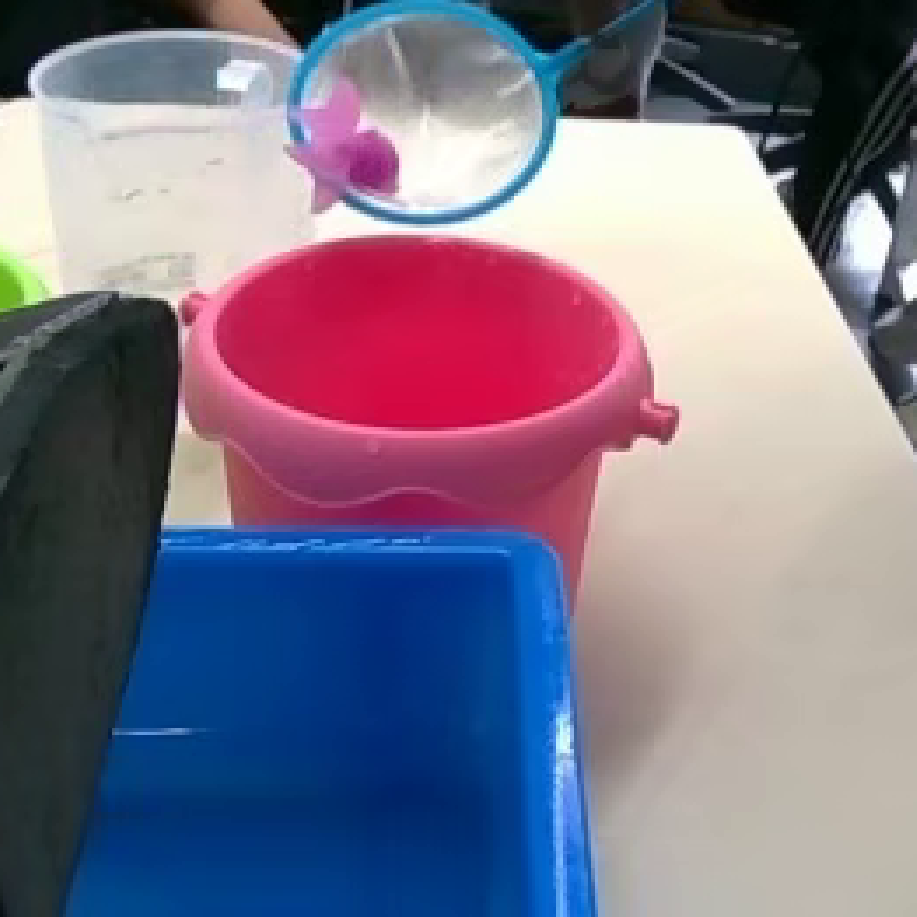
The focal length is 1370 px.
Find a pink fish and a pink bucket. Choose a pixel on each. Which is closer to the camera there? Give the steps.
Pink fish: pixel (351, 159), depth ≈ 42.4 cm
Pink bucket: pixel (383, 383), depth ≈ 38.3 cm
Compare the depths: 38.3 < 42.4
Answer: pink bucket
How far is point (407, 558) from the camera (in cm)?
27.5
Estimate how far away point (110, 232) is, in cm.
42.7
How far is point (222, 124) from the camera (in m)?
0.409
